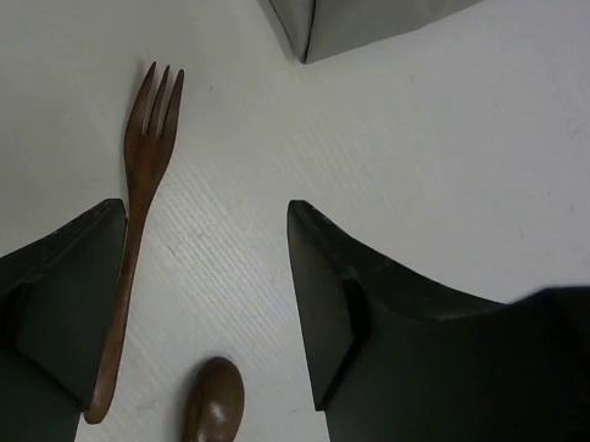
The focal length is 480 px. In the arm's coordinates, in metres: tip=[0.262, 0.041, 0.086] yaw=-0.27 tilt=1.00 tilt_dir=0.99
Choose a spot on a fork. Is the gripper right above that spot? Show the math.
Fork: pixel (150, 138)
Where the gripper would land: (144, 199)
Offset right in the picture: about 0.002 m
Offset up in the picture: about 0.029 m
Picture right, in the arm's axes = (cos(yaw), sin(yaw)) = (cos(-0.27), sin(-0.27)) = (0.964, -0.267)
Picture up, in the arm's axes = (-sin(yaw), cos(yaw)) = (0.267, 0.964)
Move = offset right * picture right + offset up * picture up = 0.002 * (0.964, -0.267) + 0.029 * (0.267, 0.964) = (0.010, 0.027) m
Target = tip + move = (0.262, 0.041) + (0.010, 0.027) = (0.272, 0.068) m
Length of the move = sqrt(0.010^2 + 0.027^2) = 0.029 m
Lined up (within 0.02 m)? 0.029 >= 0.02, so no
